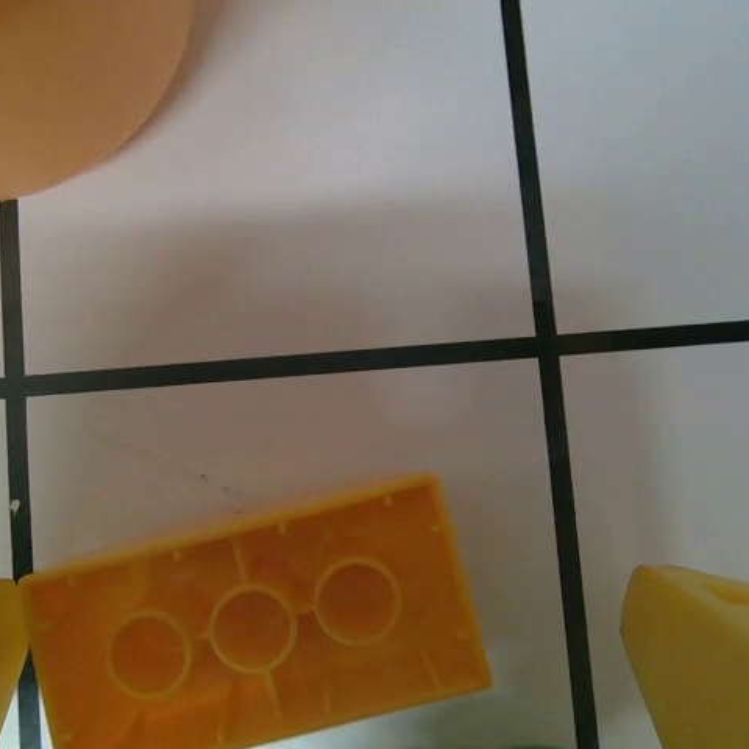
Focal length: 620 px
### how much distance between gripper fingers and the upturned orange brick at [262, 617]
approx 0.3 in

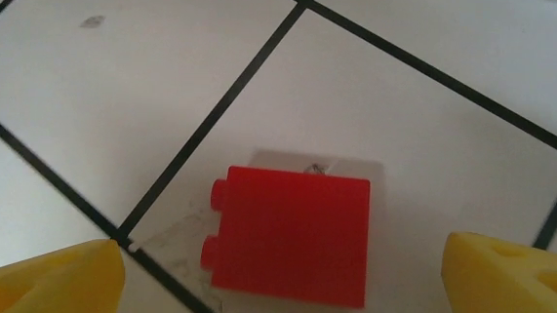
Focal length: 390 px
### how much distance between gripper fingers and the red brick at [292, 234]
approx 0.3 in

